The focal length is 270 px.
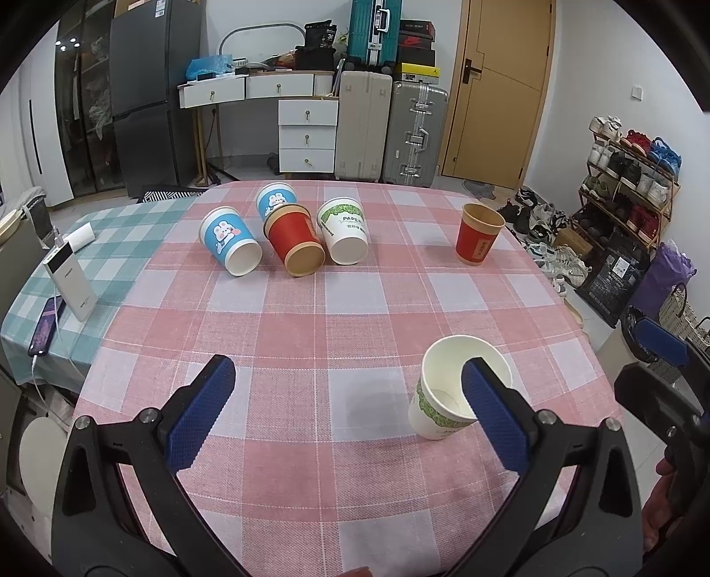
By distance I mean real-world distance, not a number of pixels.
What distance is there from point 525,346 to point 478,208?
0.788ft

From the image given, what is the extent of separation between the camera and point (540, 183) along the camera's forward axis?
2.03 meters

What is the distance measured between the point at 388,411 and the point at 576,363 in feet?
0.96

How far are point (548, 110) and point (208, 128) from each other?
3.04m

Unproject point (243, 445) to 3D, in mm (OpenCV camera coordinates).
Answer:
(-93, 146, 196)

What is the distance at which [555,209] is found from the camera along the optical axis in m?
1.72

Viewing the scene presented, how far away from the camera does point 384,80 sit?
125.7cm

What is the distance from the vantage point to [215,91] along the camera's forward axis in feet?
3.84

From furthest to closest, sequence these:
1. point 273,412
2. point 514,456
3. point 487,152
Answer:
point 487,152 > point 273,412 > point 514,456

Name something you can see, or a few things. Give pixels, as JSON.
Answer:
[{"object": "white power bank", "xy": [71, 281]}, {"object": "phone", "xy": [44, 329]}]

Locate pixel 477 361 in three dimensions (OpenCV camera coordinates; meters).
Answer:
(0.055, 0.034, 0.102)

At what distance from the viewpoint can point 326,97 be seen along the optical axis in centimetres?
133.7

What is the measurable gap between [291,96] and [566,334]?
1651mm

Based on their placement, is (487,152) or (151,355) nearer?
(151,355)

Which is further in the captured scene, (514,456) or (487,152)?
(487,152)

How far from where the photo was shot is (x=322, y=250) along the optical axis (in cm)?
35.1

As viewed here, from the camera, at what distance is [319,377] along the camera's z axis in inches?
10.23

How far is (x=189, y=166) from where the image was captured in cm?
160.4
